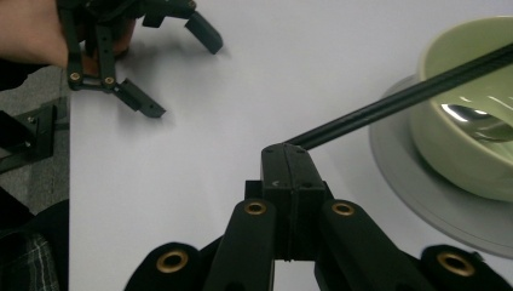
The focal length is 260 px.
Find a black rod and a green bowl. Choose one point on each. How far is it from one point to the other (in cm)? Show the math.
Black rod: pixel (399, 96), depth ≈ 13.5 cm
Green bowl: pixel (466, 150), depth ≈ 12.9 cm
Offset across the image ≈ 4.1 cm
Depth offset = 13.5 - 12.9 = 0.6 cm
Straight-line distance = √(offset across the image² + depth offset²) = √(4.1² + 0.6²) = 4.1 cm
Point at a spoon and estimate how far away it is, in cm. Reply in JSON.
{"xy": [484, 121], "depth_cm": 18.3}
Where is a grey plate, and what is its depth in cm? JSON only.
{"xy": [422, 200], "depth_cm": 17.5}
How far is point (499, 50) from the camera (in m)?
0.159
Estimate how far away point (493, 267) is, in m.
0.155
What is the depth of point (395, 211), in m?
0.178
